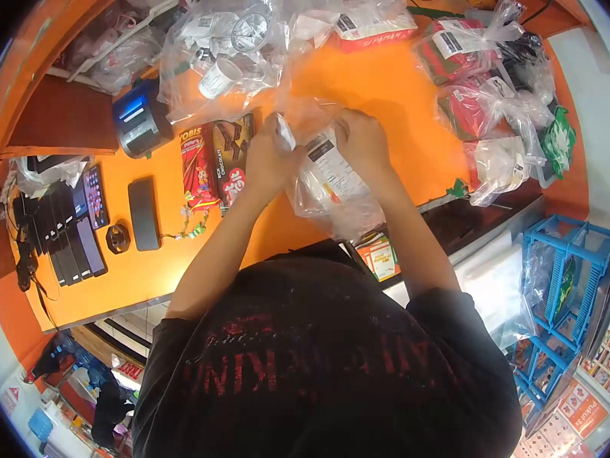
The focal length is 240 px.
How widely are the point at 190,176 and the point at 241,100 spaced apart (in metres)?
0.170

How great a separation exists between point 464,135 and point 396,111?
16.7 centimetres

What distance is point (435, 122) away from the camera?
399 millimetres

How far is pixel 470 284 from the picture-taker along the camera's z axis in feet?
1.475

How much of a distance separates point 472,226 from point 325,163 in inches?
32.31

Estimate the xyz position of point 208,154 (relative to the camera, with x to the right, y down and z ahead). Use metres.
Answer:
(-0.186, -0.141, 0.406)

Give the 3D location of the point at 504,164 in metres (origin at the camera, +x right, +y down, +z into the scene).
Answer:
(0.398, -0.131, 0.330)

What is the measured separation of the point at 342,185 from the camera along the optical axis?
381mm

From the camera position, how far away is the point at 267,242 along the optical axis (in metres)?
0.460

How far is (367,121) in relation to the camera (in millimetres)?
298

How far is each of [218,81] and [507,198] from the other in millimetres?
1107

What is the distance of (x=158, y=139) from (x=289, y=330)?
1.462 feet

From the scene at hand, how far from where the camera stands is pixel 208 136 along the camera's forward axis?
0.407 metres

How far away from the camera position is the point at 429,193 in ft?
1.461

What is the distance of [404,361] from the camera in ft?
0.538

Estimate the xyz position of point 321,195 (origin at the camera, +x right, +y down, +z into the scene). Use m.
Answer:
(0.028, -0.055, 0.382)

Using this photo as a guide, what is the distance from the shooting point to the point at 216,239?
0.302m
